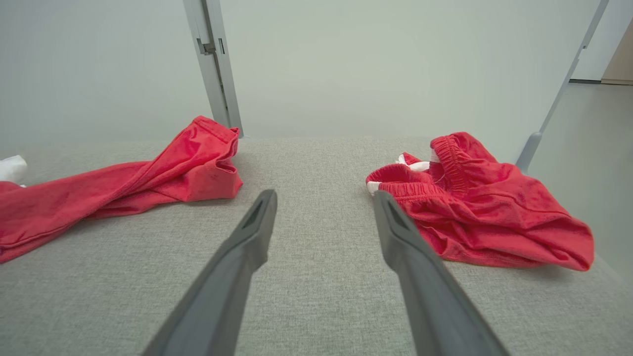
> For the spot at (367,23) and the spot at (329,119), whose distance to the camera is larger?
The spot at (329,119).
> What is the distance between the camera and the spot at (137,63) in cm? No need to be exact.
62 centimetres.
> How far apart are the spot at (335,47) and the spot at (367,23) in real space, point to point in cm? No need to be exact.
9 centimetres.
